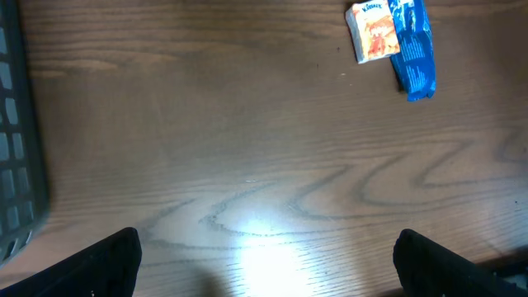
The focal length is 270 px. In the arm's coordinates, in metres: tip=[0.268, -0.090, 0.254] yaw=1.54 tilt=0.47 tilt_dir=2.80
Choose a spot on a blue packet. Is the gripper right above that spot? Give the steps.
Blue packet: pixel (413, 62)
Where the gripper would land: (235, 172)
Gap right in the picture ≈ 0.233 m
Gap up in the picture ≈ 0.147 m
Picture right, in the arm's axes = (cos(yaw), sin(yaw)) = (cos(1.54), sin(1.54)) = (0.031, 1.000)
Picture up, in the arm's axes = (-sin(yaw), cos(yaw)) = (-1.000, 0.031)
Move = gap right × picture right + gap up × picture up = 0.233 × (0.031, 1.000) + 0.147 × (-1.000, 0.031) = (-0.140, 0.238) m
Target = tip + move = (0.268, -0.090) + (-0.140, 0.238) = (0.128, 0.148) m
Length of the move = √((-0.140)² + 0.238²) = 0.276 m
Lined up (within 0.02 m)? 0.276 ≥ 0.02, so no
